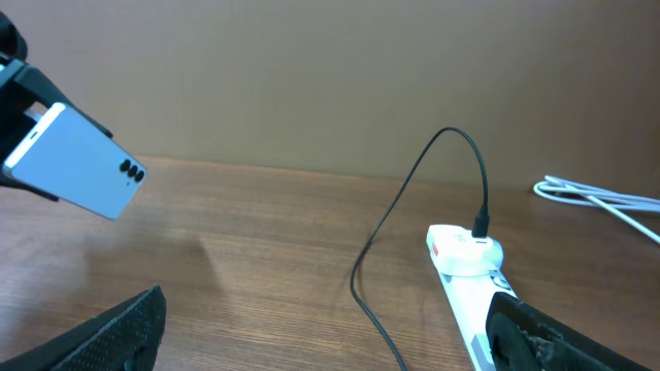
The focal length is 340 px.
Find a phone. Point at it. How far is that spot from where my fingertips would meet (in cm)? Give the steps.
Where the fingertips would meet: at (326, 307), depth ≈ 9.5 cm
Phone: at (65, 160), depth ≈ 28.3 cm
Forward = object depth − fingertip depth = 28.3 − 9.5 = 18.8 cm
Right of the fingertips ≈ -22.3 cm
Down from the fingertips ≈ -5.6 cm
Distance = √(forward² + right² + down²) = √(18.8² + (-22.3)² + (-5.6)²) = 29.7 cm
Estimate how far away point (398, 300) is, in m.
0.353
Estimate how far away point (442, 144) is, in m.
0.600
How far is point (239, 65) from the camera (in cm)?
57.9
